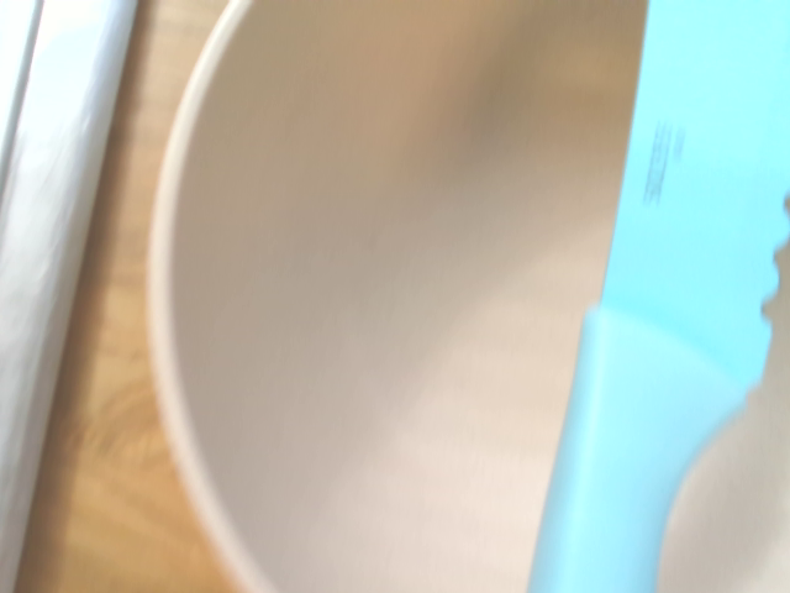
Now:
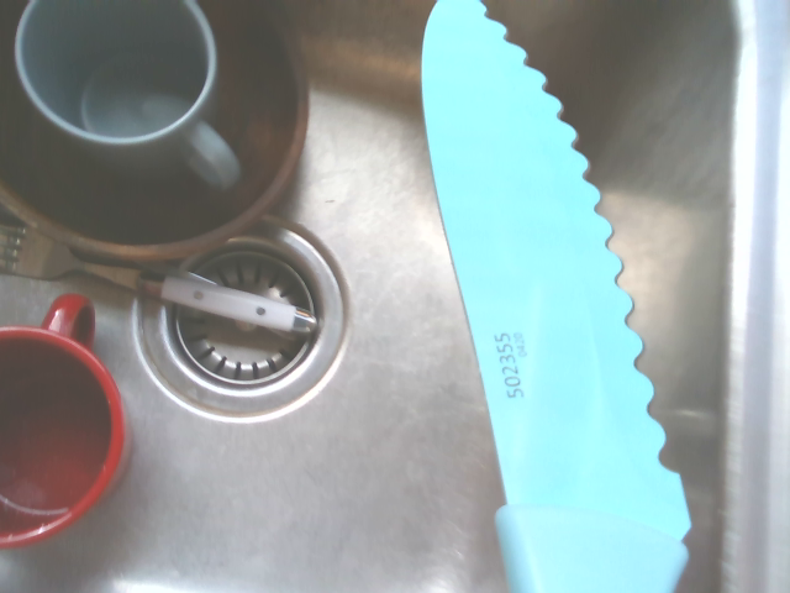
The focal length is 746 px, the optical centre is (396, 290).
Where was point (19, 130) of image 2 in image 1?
out of view
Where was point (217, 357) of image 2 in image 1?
out of view
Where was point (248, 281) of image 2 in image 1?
out of view
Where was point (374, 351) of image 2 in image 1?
out of view
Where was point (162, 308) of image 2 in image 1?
out of view
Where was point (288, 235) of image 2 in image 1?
out of view
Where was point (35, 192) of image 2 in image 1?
out of view
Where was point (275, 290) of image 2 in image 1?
out of view
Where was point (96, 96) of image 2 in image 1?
out of view
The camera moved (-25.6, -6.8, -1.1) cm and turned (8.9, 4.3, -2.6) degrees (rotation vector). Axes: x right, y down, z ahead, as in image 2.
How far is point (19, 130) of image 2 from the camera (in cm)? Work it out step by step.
Same point in image 1: out of view, so can't triangulate
Depth by eye ≈ 39.3 cm
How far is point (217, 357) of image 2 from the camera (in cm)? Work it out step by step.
Same point in image 1: out of view, so can't triangulate
Depth by eye ≈ 42.5 cm
